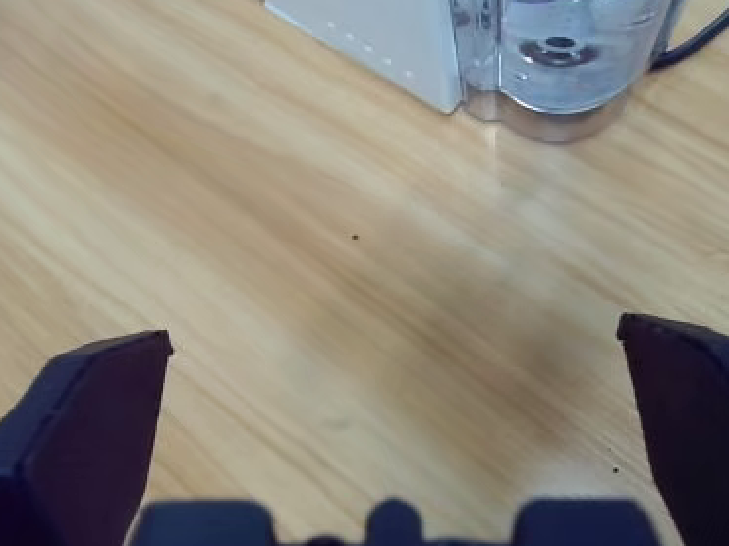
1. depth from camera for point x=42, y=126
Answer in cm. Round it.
36 centimetres.
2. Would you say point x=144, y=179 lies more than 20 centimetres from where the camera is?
Yes.
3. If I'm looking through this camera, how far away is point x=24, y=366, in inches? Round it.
12 inches.
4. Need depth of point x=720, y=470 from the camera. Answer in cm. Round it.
8 centimetres.
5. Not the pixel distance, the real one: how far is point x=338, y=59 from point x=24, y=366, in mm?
232 millimetres.
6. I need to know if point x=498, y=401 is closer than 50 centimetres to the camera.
Yes.
